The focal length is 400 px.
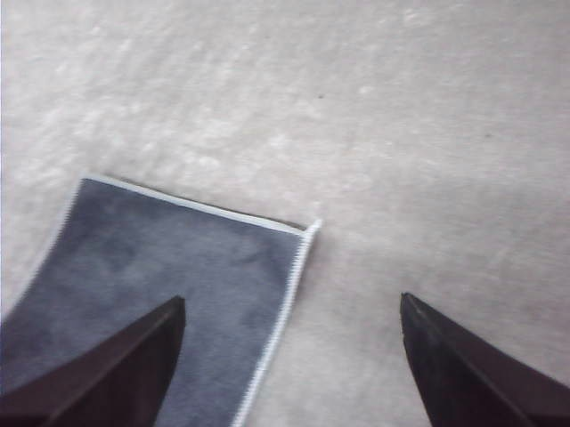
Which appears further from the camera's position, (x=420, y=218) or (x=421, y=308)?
(x=420, y=218)

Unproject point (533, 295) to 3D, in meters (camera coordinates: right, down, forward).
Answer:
(0.142, 0.050, 0.240)

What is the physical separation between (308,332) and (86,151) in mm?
326

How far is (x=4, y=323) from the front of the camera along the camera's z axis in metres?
0.36

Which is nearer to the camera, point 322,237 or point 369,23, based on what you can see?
point 322,237

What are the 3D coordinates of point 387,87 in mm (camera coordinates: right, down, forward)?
(82, -107, 347)

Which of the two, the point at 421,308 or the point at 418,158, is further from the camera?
the point at 418,158

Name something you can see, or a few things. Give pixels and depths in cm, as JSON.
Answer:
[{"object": "cloth", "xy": [168, 267], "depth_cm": 33.5}]

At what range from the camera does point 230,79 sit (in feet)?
1.38

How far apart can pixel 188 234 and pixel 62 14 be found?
1.626ft

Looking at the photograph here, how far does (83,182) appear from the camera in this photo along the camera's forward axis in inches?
14.99

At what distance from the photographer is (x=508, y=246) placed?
0.842 feet

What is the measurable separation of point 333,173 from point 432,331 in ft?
0.76

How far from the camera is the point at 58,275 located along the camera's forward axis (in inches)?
14.46

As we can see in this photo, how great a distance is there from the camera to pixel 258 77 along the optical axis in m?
0.41

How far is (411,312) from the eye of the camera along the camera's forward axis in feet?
0.38

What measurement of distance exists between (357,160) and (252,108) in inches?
5.02

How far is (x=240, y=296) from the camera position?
0.988 ft
